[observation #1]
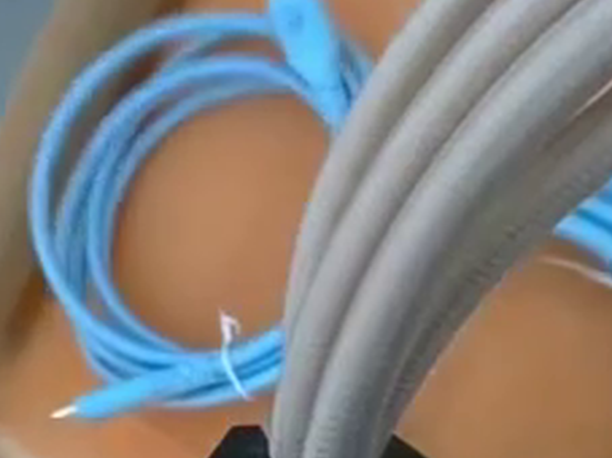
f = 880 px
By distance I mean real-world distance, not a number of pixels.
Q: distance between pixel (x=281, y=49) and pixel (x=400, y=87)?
214 mm
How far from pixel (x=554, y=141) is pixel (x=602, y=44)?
9 mm
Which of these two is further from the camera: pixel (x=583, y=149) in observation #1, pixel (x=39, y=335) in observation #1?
Pixel (x=39, y=335) in observation #1
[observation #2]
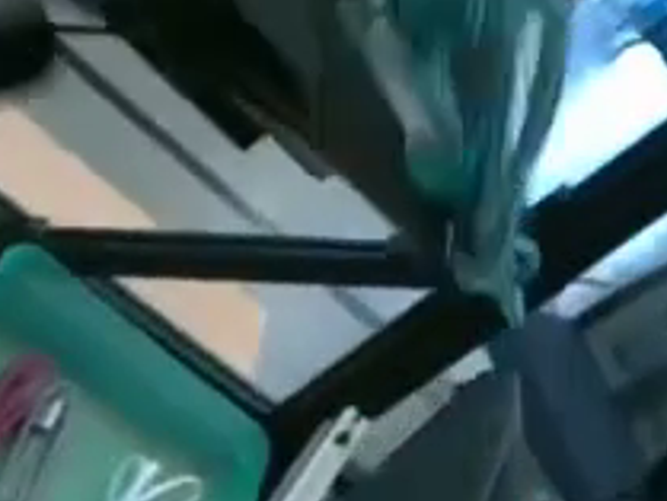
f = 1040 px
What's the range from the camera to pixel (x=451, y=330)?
604 mm
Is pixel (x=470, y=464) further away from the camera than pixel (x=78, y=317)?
No
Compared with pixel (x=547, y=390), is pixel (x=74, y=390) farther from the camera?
No
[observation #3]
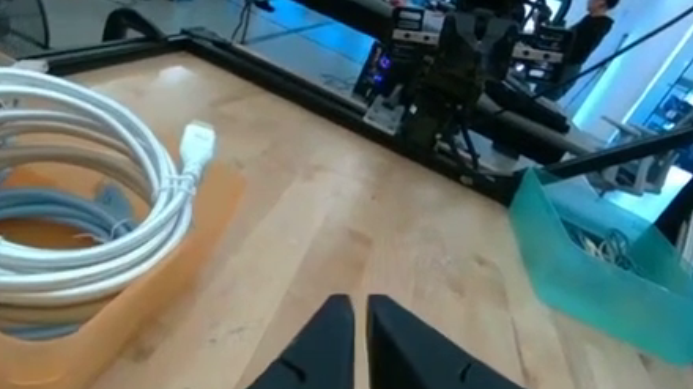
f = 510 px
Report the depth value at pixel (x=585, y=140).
1066 mm
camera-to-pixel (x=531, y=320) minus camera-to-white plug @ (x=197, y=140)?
177 mm
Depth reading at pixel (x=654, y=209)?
721 mm
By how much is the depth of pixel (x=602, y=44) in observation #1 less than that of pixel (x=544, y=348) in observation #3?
351 mm
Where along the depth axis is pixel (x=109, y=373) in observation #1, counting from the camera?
305 mm
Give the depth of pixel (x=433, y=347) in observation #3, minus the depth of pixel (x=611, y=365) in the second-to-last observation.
-2467 mm
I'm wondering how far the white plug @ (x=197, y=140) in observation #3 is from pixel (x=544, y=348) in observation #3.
328 mm
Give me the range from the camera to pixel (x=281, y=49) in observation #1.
295 mm
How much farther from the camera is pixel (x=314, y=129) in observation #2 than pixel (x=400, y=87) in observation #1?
114 mm
